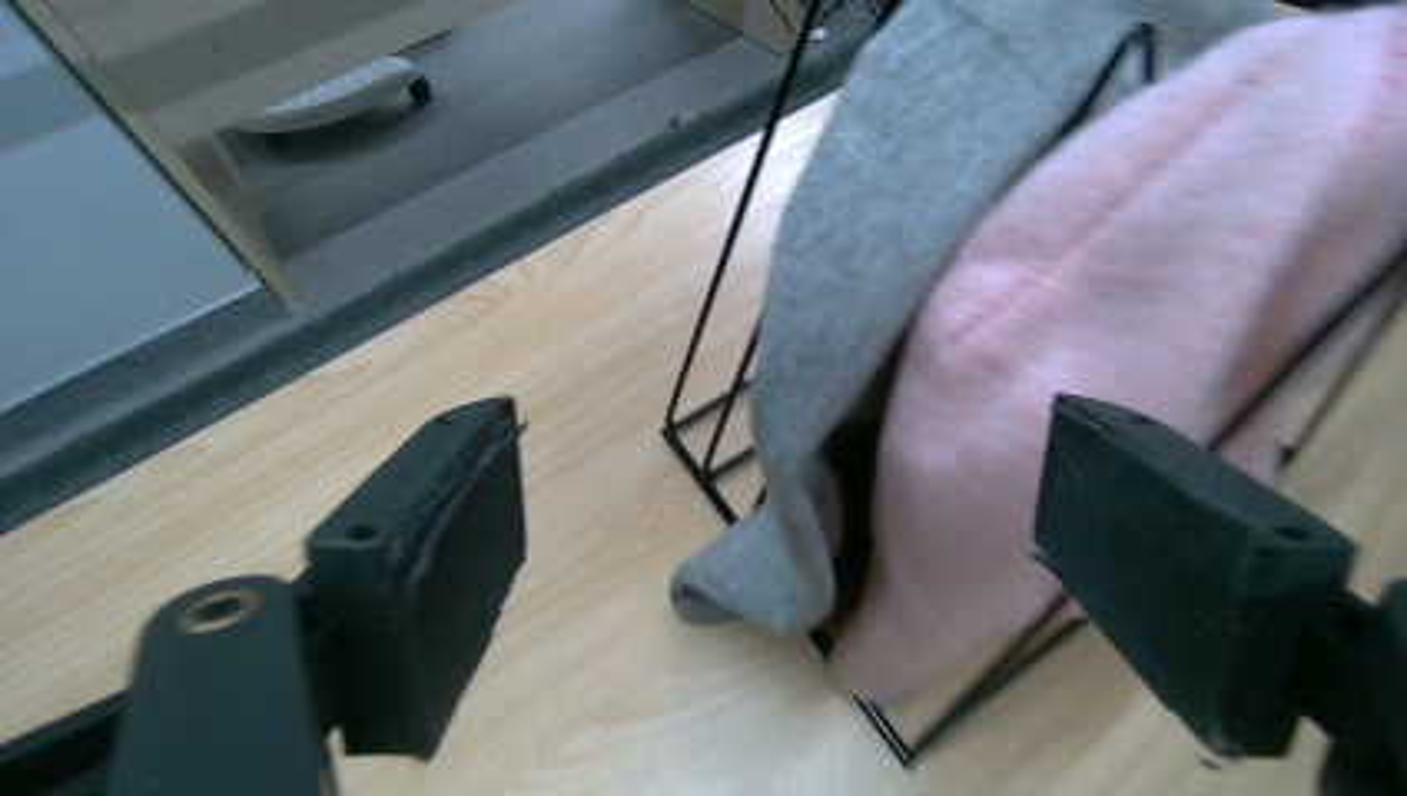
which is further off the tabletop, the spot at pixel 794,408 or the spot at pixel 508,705 spot at pixel 794,408
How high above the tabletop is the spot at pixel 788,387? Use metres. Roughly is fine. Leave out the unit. 0.13
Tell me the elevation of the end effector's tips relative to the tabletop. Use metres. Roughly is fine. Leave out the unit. 0.16
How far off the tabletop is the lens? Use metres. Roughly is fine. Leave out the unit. 0.26
